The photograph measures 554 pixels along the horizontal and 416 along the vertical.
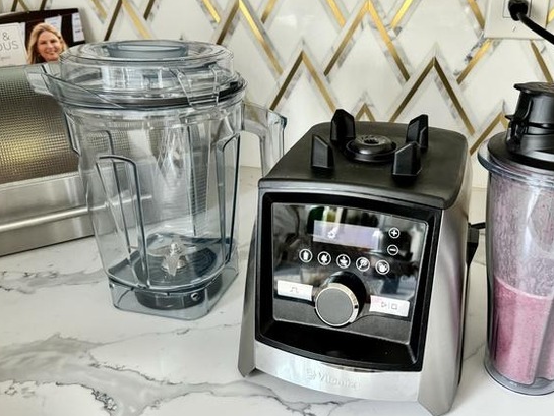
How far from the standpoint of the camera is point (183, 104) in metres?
0.64

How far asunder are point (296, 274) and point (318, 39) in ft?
1.66

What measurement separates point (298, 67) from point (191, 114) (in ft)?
1.20

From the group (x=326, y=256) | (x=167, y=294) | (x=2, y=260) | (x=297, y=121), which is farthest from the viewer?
(x=297, y=121)

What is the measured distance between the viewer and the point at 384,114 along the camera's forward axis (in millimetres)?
957

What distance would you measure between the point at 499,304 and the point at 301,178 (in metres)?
0.23

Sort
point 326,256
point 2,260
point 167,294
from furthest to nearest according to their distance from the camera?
point 2,260 → point 167,294 → point 326,256

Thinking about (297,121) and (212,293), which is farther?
(297,121)

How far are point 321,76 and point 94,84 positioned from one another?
0.41 meters

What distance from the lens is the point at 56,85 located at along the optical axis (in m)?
0.65

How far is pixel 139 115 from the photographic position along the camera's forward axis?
638 millimetres

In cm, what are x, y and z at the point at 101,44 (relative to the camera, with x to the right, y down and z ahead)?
(-21, -19, 74)

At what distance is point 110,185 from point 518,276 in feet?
1.58

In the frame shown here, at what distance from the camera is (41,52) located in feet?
3.32

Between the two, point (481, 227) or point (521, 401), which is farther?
point (481, 227)

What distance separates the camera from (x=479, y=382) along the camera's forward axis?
589mm

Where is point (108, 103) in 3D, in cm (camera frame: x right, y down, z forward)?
(-17, -11, 63)

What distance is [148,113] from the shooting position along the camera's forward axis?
2.08ft

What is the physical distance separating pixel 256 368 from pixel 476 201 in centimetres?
50

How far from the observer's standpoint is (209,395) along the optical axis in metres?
0.59

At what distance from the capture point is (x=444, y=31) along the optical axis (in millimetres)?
882

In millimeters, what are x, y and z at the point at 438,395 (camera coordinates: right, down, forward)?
(147, 170, 541)

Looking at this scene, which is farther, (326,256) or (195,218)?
(195,218)
